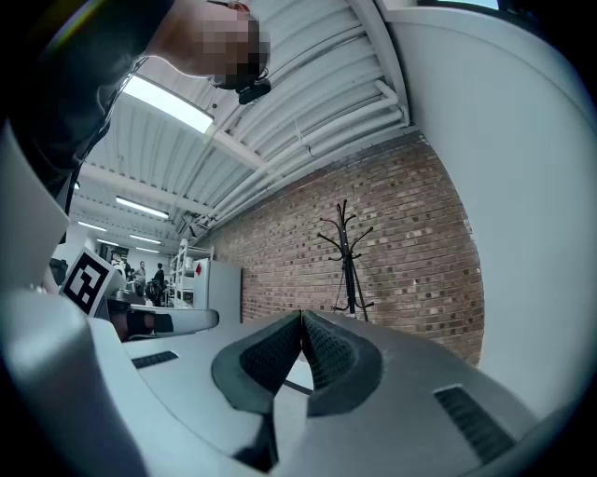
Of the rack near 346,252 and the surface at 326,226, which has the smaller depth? The rack near 346,252, it seems.
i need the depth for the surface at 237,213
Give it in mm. 2626 mm from the camera.
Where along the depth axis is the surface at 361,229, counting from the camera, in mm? I'd say 1179 mm.
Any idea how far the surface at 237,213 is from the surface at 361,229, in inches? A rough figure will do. That's roughly 92 in.
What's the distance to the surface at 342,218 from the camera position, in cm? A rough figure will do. It's about 98 cm away.
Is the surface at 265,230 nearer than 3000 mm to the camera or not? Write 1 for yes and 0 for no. 1
